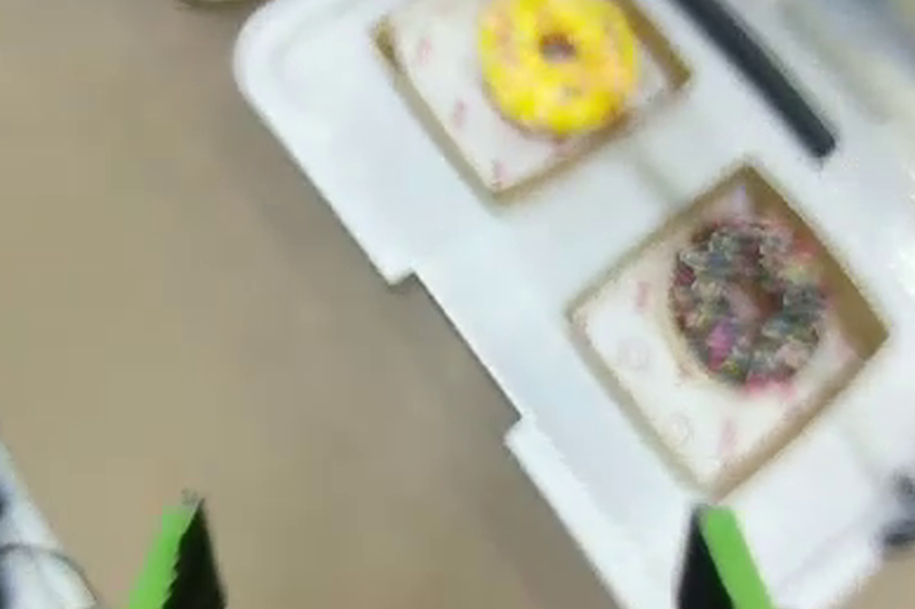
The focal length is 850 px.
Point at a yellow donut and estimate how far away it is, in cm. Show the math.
Position in the image: (556, 41)
Edge pixels: (481, 58), (636, 58)
Size in pixels = 636 - 481 = 155 px
Physical size ≈ 9.0 cm
Depth = focal length · physical size / size in pixels = 850 · 9.0 / 155 = 49.4 cm
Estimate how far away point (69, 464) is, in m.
0.460
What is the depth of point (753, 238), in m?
0.431
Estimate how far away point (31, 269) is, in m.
0.487
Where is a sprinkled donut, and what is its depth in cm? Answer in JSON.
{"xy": [749, 304], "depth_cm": 42.4}
